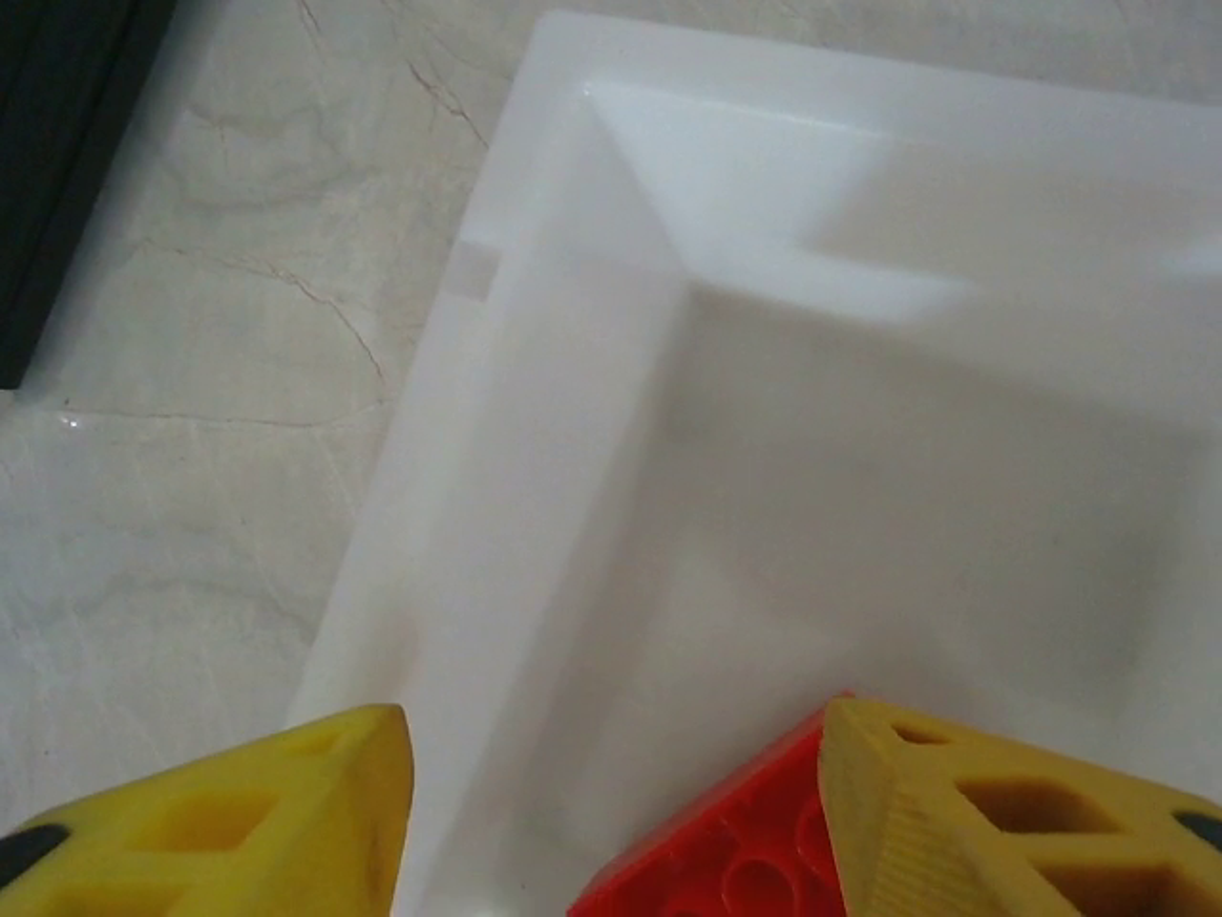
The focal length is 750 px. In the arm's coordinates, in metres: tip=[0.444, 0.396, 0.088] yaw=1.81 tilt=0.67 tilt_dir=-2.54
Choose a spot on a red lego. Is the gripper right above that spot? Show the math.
Red lego: at (745, 851)
Going straight down, the gripper lands at: (699, 680)
Error right in the picture ≈ 0.012 m
Error up in the picture ≈ -0.023 m
Picture right, in the arm's axes = (cos(yaw), sin(yaw)) = (cos(1.81), sin(1.81)) = (-0.237, 0.972)
Picture up, in the arm's axes = (-sin(yaw), cos(yaw)) = (-0.972, -0.237)
Move = error right * picture right + error up * picture up = 0.012 * (-0.237, 0.972) + (-0.023) * (-0.972, -0.237) = (0.020, 0.017) m
Goal = tip + move = (0.444, 0.396) + (0.020, 0.017) = (0.464, 0.413) m
Distance to move = sqrt(0.020^2 + 0.017^2) = 0.026 m
Lined up (within 0.02 m)? 0.026 >= 0.02, so no
